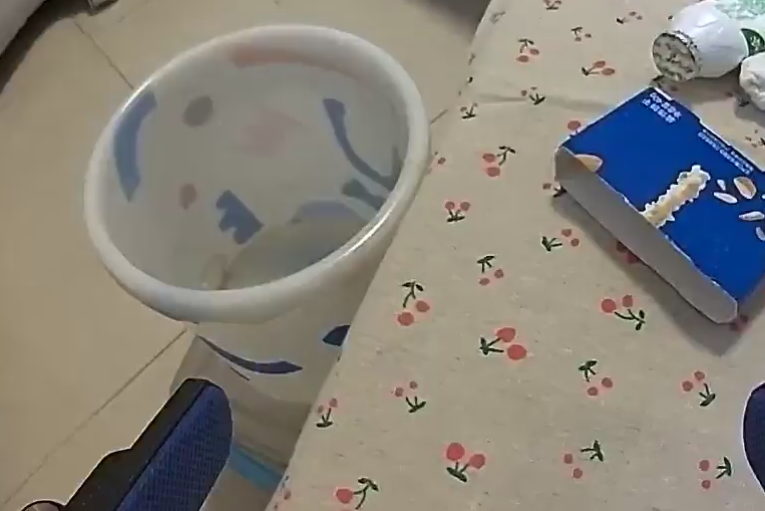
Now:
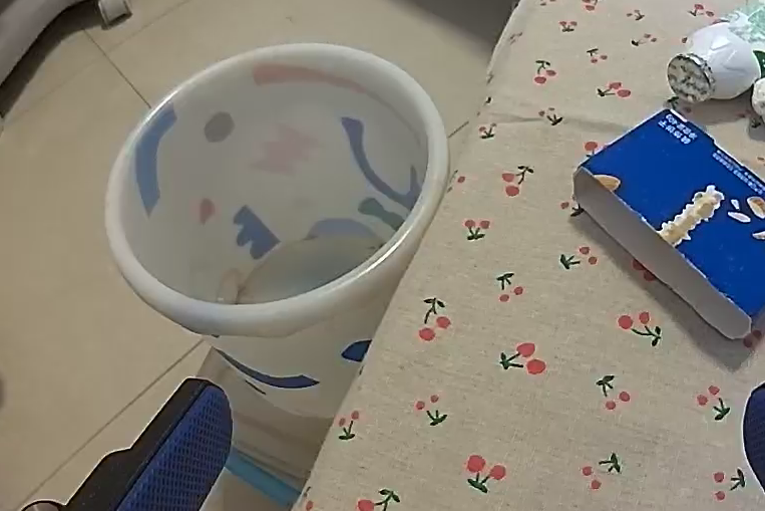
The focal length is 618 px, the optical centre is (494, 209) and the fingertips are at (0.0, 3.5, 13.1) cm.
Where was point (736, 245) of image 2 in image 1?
[722, 226]
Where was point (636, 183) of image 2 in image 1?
[619, 163]
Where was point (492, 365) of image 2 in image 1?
[472, 350]
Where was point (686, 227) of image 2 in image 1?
[670, 208]
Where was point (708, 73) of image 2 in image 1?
[694, 51]
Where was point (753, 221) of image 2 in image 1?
[740, 202]
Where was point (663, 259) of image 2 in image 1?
[646, 241]
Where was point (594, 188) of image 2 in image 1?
[575, 168]
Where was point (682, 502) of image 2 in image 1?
[666, 490]
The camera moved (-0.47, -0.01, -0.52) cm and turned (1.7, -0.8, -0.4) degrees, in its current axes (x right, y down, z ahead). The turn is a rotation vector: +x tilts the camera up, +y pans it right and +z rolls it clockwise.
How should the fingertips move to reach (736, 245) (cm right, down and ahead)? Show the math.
Same point in image 1: (722, 226)
Lens distortion: small
Corrected for the turn = (722, 226) rotated by (-1.7, 0.8, 0.4) degrees = (732, 246)
Disparity in x = 732 - 736 = -4 px, too small to triangulate
Depth: about 21.8 cm
Right of the camera: about 9.0 cm
Down from the camera: about 1.3 cm
From the fingertips = (right, down, depth) - fingertips = (9.0, 1.3, 21.8) - (0.0, 3.5, 13.1) = (9.0, -2.2, 8.7) cm
Between the fingers? no
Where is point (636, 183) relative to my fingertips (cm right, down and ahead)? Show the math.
Same point in image 1: (619, 163)
Lens distortion: small
Corrected for the turn = (619, 163) rotated by (-1.7, 0.8, 0.4) degrees = (628, 182)
Disparity in x = 628 - 636 = -8 px, too small to triangulate
Depth: about 23.4 cm
Right of the camera = (x - centre x) * depth / focal length = (636 - 494) * 23.4 / 618 = 5.4 cm
Down from the camera = (y - centre y) * depth / focal length = (183 - 209) * 23.4 / 618 = -1.0 cm
From the fingertips = (right, down, depth) - fingertips = (5.4, -1.0, 23.4) - (0.0, 3.5, 13.1) = (5.4, -4.5, 10.3) cm
Between the fingers? no
